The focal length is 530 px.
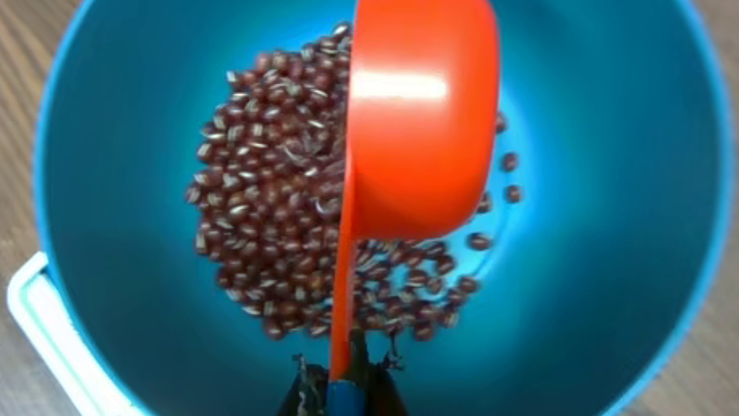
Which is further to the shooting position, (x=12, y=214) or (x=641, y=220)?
(x=12, y=214)

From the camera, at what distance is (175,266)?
0.164 m

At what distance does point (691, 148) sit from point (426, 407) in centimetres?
9.8

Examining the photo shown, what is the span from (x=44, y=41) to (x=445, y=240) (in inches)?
8.56

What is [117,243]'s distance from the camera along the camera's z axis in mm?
146

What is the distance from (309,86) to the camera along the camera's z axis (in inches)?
7.37

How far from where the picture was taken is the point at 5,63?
0.249m

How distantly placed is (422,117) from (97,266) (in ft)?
0.311

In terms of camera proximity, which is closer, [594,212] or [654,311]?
[654,311]

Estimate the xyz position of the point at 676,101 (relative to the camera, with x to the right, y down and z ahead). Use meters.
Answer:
(0.078, -0.027, 0.133)

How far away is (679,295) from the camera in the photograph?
0.118m

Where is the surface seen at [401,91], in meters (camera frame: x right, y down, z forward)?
(0.006, -0.022, 0.097)

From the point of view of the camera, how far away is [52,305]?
20.9 centimetres

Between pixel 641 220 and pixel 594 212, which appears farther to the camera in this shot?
pixel 594 212

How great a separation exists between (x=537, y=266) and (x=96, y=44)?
0.149 meters

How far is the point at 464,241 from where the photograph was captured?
7.12 inches

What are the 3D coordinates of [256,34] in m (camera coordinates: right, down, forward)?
(-0.041, -0.062, 0.187)

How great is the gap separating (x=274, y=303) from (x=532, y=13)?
126 mm

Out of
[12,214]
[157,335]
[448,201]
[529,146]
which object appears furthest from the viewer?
[12,214]

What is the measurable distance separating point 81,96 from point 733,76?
0.258 meters

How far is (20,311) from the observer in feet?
0.692

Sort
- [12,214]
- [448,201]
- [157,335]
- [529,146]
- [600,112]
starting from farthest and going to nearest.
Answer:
[12,214] → [529,146] → [600,112] → [157,335] → [448,201]

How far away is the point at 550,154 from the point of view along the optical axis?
0.181 metres
